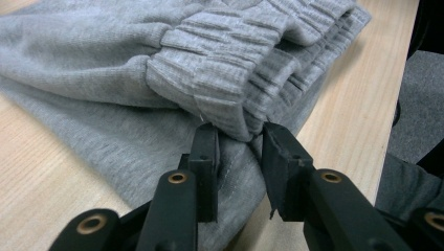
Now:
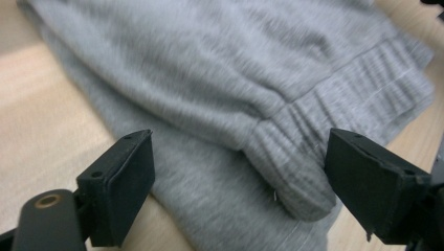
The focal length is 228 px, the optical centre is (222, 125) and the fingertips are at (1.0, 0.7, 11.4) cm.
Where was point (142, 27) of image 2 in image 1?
[57, 36]
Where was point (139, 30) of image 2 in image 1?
[57, 38]
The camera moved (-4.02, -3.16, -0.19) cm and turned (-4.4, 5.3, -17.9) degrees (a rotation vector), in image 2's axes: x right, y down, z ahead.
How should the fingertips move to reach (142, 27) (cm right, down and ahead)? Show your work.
Match in image 1: (57, 36)
Lens distortion: small
Without the rotation = (57, 36) rotated by (4.4, -5.3, 17.9) degrees = (58, -48)
Shift in x = 58 − 142 = -84 px
Pixels from centre = 58 − 222 = -164 px
Depth = (focal length × move right − pixels from centre × move ahead) ÷ shift = (228 × (-4.02) − (-164) × (-0.19)) ÷ (-84) = (-916.56 − 31.16) ÷ (-84) = -947.72 ÷ (-84) = 11.3 cm
Right of the camera = (x − centre x) × depth ÷ focal length = (142 − 222) × 11.3 ÷ 228 = -4.0 cm
Down from the camera = (y − centre y) × depth ÷ focal length = (27 − 125) × 11.3 ÷ 228 = -4.9 cm
From the fingertips = (right, down, depth) − fingertips = (-4.0, -4.9, 11.3) − (1.0, 0.7, 11.4) = (-5.0, -5.6, -0.1) cm
Between the fingers? no
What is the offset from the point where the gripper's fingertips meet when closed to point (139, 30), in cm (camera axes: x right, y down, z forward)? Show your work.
Match in image 1: (57, 38)
Lens distortion: small
Without the rotation = (57, 38) rotated by (4.4, -5.3, 17.9) degrees = (57, -46)
Shift in x = 57 − 139 = -82 px
Pixels from centre = 57 − 222 = -165 px
Depth = (focal length × move right − pixels from centre × move ahead) ÷ shift = (228 × (-4.02) − (-165) × (-0.19)) ÷ (-82) = (-916.56 − 31.35) ÷ (-82) = -947.91 ÷ (-82) = 11.6 cm
Right of the camera = (x − centre x) × depth ÷ focal length = (139 − 222) × 11.6 ÷ 228 = -4.2 cm
Down from the camera = (y − centre y) × depth ÷ focal length = (30 − 125) × 11.6 ÷ 228 = -4.8 cm
From the fingertips = (right, down, depth) − fingertips = (-4.2, -4.8, 11.6) − (1.0, 0.7, 11.4) = (-5.2, -5.5, 0.2) cm
Between the fingers? no
